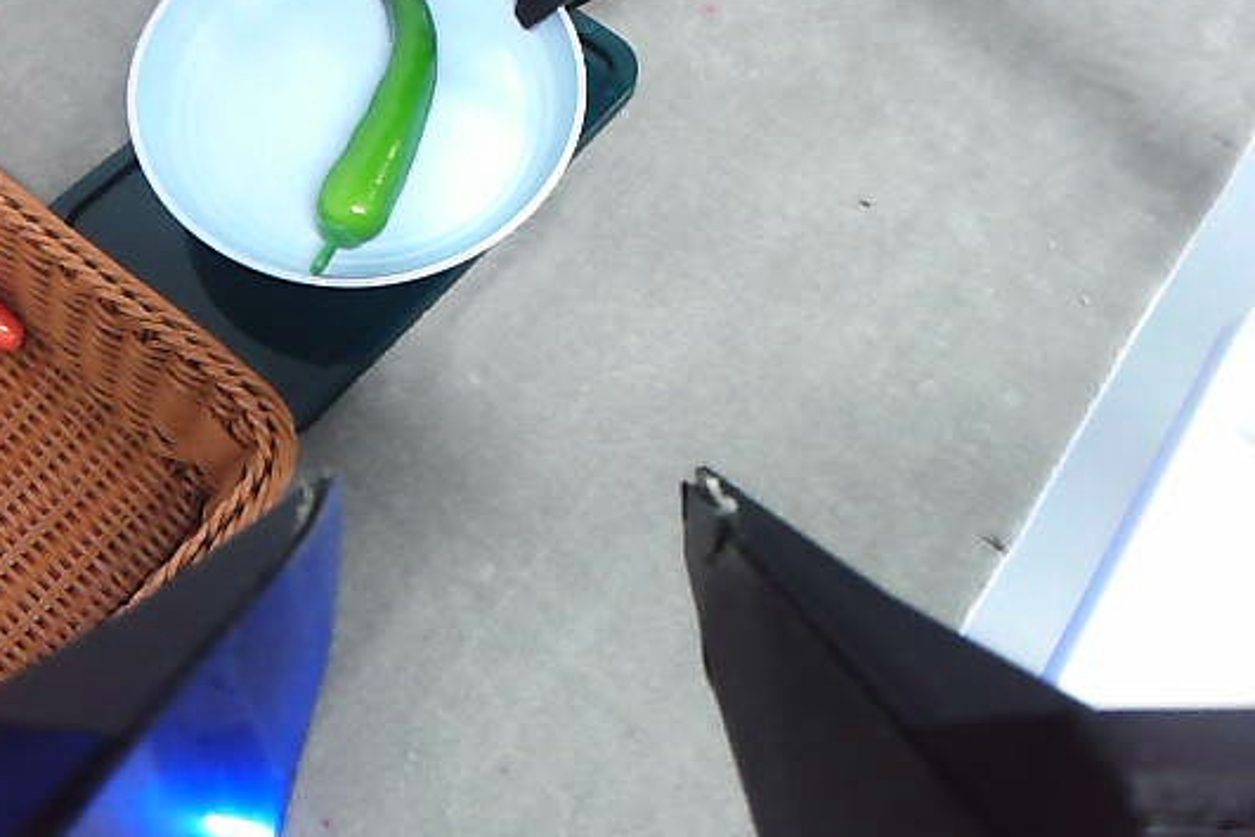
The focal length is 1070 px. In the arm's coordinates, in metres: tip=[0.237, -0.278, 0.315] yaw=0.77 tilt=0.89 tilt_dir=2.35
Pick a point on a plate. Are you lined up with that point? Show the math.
Plate: at (237, 27)
Spot straight below the gripper: (533, 779)
Error right in the picture ≈ -0.131 m
Error up in the picture ≈ 0.311 m
Picture right, in the arm's axes = (cos(yaw), sin(yaw)) = (cos(0.77), sin(0.77)) = (0.718, 0.696)
Picture up, in the arm's axes = (-sin(yaw), cos(yaw)) = (-0.696, 0.718)
Move = error right * picture right + error up * picture up = -0.131 * (0.718, 0.696) + 0.311 * (-0.696, 0.718) = (-0.311, 0.132) m
New position = tip + move = (0.237, -0.278) + (-0.311, 0.132) = (-0.074, -0.146) m
Length of the move = sqrt((-0.311)^2 + 0.132^2) = 0.338 m
Lined up (within 0.02 m)? 0.338 >= 0.02, so no
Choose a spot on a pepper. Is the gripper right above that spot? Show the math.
Pepper: at (379, 112)
Spot straight below the gripper: (533, 779)
Error right in the picture ≈ -0.063 m
Error up in the picture ≈ 0.259 m
Picture right, in the arm's axes = (cos(yaw), sin(yaw)) = (cos(0.77), sin(0.77)) = (0.718, 0.696)
Picture up, in the arm's axes = (-sin(yaw), cos(yaw)) = (-0.696, 0.718)
Move = error right * picture right + error up * picture up = -0.063 * (0.718, 0.696) + 0.259 * (-0.696, 0.718) = (-0.225, 0.142) m
New position = tip + move = (0.237, -0.278) + (-0.225, 0.142) = (0.012, -0.136) m
Length of the move = sqrt((-0.225)^2 + 0.142^2) = 0.266 m
Lined up (within 0.02 m)? 0.266 >= 0.02, so no
